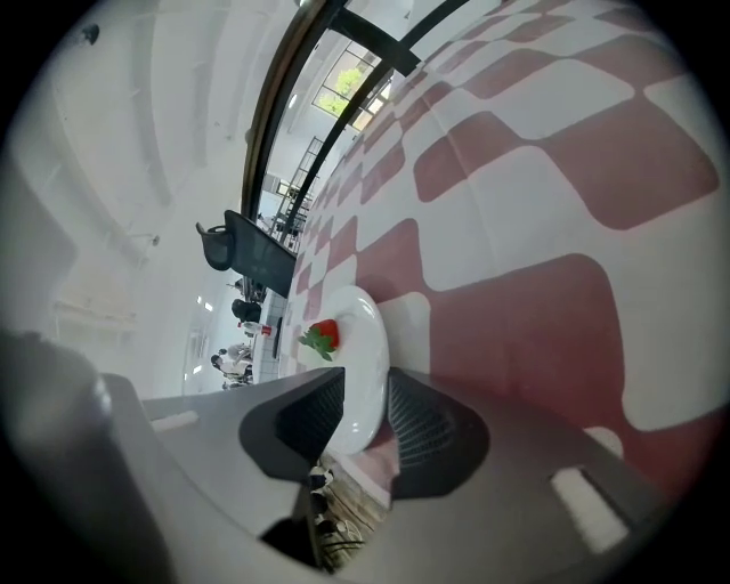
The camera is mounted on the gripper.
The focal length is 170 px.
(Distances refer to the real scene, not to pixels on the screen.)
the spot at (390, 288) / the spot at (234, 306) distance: 274.2 cm
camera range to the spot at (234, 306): 210.5 cm
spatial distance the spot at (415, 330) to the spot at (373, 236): 11.0 cm
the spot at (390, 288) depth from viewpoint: 13.6 cm
